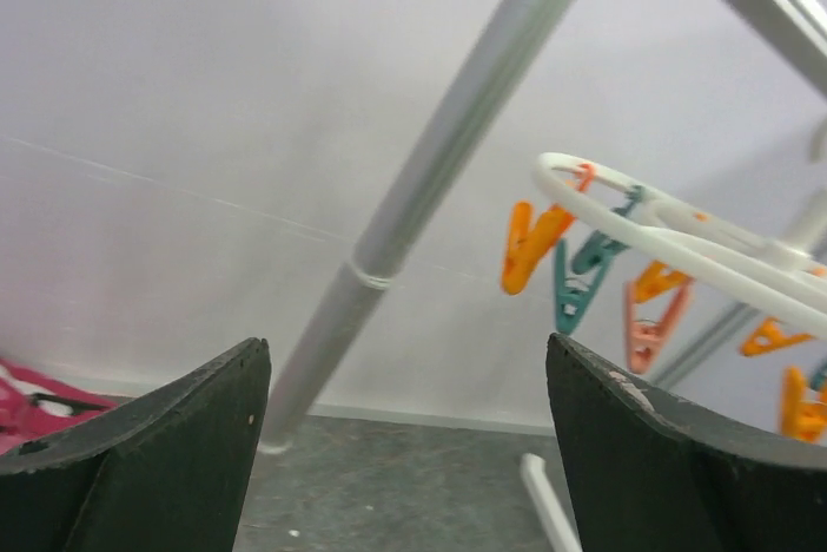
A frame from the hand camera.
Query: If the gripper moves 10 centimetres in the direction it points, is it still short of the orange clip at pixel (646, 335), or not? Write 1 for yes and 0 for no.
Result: 0
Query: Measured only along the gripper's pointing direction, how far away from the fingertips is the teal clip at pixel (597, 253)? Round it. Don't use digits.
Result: twelve centimetres
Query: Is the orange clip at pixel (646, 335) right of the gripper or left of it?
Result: right
